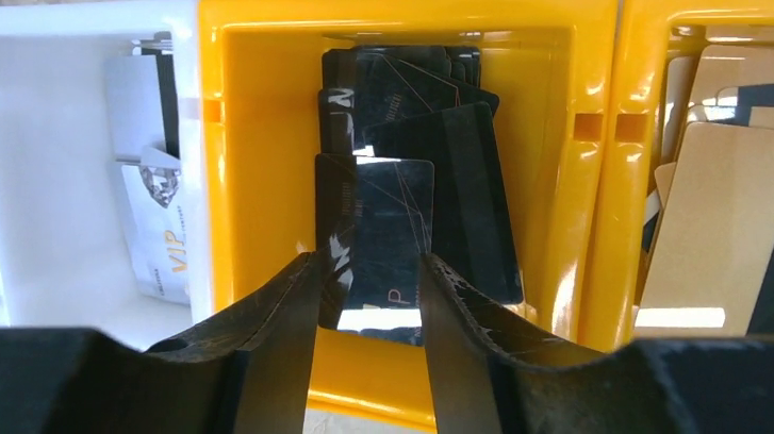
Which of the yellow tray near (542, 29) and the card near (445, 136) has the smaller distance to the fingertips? card
